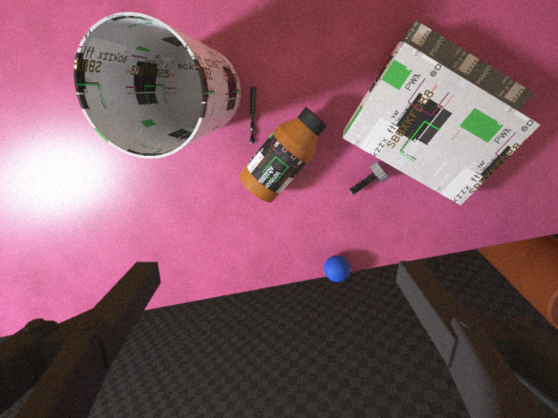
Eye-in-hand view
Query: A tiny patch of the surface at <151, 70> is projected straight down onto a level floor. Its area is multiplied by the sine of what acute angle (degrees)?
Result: 3
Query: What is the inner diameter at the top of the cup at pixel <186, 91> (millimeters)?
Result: 95
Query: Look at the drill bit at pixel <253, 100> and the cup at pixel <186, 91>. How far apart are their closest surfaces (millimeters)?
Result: 11
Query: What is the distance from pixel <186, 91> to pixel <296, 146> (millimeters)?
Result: 146
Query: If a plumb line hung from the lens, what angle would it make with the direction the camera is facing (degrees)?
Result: 22
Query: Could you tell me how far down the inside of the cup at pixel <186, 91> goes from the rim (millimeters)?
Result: 131
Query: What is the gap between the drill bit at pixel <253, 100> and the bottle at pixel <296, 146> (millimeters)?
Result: 15
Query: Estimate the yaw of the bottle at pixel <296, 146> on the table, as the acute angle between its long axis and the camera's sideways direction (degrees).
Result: 51
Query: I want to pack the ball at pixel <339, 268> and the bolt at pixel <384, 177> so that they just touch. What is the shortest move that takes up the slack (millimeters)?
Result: 81
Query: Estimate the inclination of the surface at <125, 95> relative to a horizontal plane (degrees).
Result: 88
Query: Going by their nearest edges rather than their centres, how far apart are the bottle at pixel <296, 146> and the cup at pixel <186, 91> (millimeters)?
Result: 45
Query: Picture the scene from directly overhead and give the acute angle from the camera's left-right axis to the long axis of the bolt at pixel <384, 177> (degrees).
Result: 41
